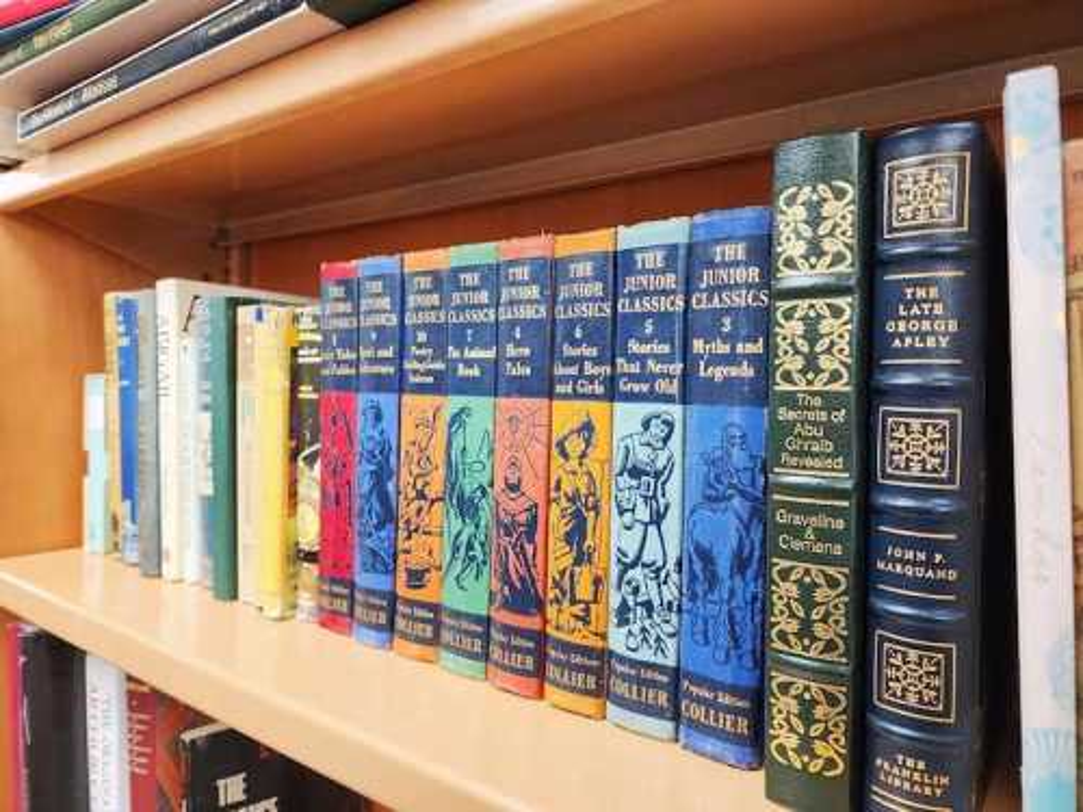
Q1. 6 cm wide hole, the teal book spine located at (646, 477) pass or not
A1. Yes

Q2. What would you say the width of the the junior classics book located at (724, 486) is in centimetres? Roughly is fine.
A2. 3 cm

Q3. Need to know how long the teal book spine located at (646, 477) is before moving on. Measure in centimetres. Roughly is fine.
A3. 22 cm

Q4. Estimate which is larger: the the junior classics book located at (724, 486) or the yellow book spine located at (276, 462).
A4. The the junior classics book

